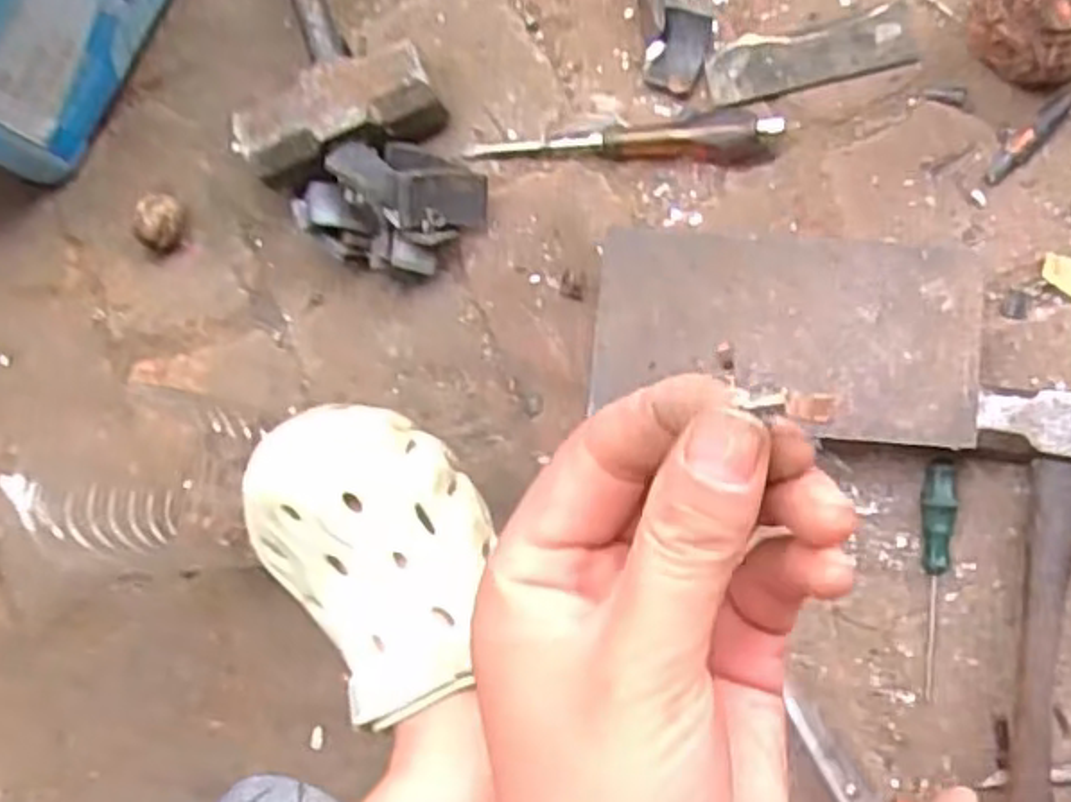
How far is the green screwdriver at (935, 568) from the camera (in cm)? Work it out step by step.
Opposite edges: (933, 459), (931, 699)
True size parallel to the image plane ≈ 14.2 cm
Apparent size = √((933 − 931)² + (699 − 459)²) = 240 px
Focal length ≈ 1040 px
Depth = focal length × true size ÷ apparent size = 1040 × 14.2 ÷ 240 = 61.5 cm
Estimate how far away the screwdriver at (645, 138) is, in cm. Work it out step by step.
Opposite edges: (461, 156), (787, 130)
True size parallel to the image plane ≈ 20.7 cm
Apparent size = √((787 − 461)² + (156 − 130)²) = 327 px
Depth = focal length × true size ÷ apparent size = 1040 × 20.7 ÷ 327 = 65.8 cm
